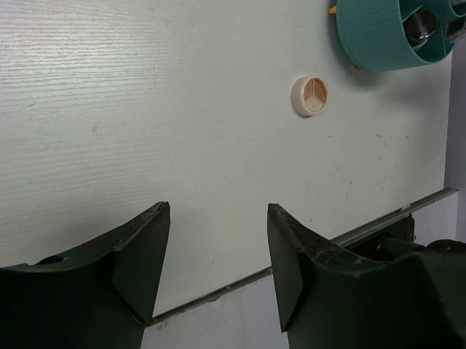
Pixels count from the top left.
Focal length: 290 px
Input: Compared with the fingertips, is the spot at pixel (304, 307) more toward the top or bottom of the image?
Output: Bottom.
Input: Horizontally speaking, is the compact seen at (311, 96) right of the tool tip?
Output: yep
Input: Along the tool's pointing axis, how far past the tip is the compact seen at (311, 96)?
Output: 22.0 cm forward.
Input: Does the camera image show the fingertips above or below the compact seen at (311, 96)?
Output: Below.
